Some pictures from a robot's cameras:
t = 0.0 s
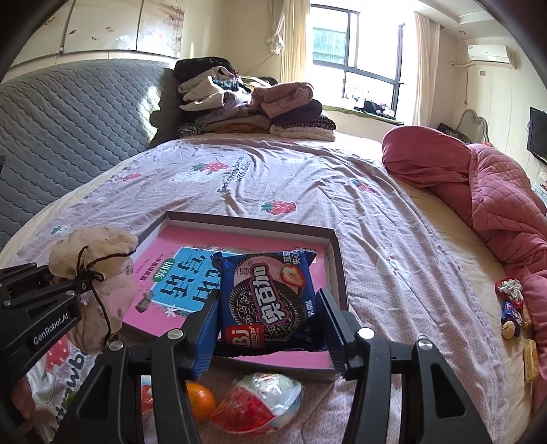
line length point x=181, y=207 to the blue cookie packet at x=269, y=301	37.0 cm
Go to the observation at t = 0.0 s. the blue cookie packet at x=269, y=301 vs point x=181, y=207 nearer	The blue cookie packet at x=269, y=301
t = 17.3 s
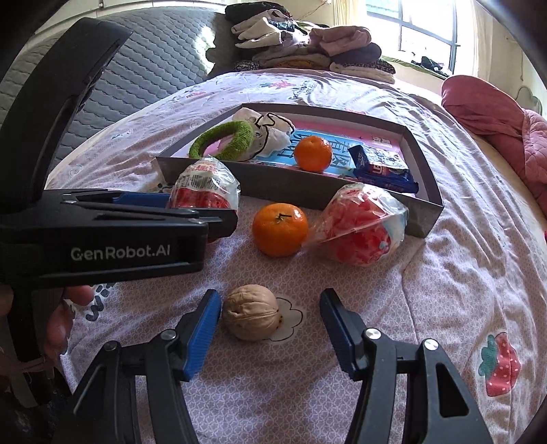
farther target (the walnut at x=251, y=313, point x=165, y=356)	The walnut at x=251, y=313
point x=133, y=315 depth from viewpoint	12.2 cm
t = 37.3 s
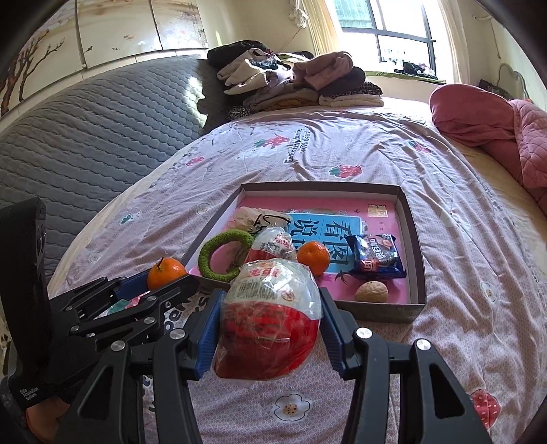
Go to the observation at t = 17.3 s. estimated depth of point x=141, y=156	28.1 cm
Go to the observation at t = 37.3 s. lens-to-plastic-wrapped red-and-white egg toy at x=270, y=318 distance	8.7 cm
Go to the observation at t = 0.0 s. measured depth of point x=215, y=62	97.5 cm
